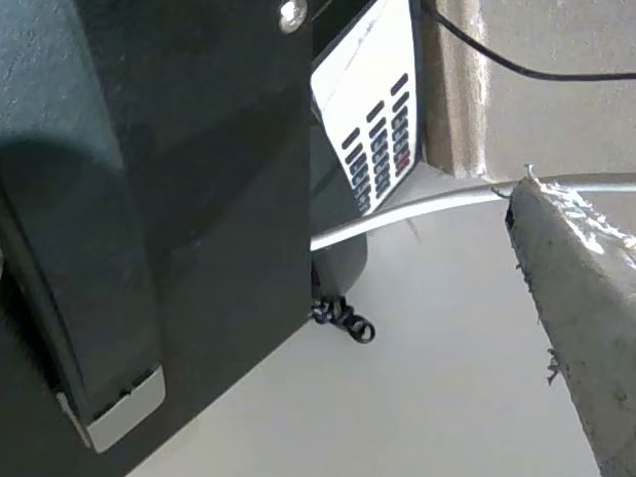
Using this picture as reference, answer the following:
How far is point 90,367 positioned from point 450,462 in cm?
34.0

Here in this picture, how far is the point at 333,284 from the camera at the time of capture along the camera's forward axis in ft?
1.52

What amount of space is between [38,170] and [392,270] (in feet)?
1.38

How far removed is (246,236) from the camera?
184 mm

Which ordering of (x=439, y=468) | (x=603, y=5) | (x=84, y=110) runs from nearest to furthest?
(x=84, y=110), (x=603, y=5), (x=439, y=468)

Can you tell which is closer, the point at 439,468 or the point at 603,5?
the point at 603,5

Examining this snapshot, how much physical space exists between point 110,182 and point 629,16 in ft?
0.94

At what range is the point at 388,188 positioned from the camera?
498 mm

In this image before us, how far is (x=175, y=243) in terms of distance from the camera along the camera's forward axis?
0.16 meters

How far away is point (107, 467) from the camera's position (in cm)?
19.4

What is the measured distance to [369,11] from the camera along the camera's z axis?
1.136 ft

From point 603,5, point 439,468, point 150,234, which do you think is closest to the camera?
point 150,234

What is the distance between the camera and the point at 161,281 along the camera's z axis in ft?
0.53

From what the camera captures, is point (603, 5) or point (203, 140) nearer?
point (203, 140)

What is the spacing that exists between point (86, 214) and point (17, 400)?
0.06 meters

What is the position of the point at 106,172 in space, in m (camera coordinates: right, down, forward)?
(-0.043, -0.013, 0.129)

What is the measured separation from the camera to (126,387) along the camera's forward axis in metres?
0.17

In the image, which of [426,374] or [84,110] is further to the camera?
[426,374]

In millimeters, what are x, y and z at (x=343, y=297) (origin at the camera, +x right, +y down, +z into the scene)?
(16, 43, 483)

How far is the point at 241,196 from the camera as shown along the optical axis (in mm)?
173

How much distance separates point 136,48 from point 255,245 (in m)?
0.08

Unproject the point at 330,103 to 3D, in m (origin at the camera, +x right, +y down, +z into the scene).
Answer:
(0.006, -0.073, 0.367)

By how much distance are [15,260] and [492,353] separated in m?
0.40
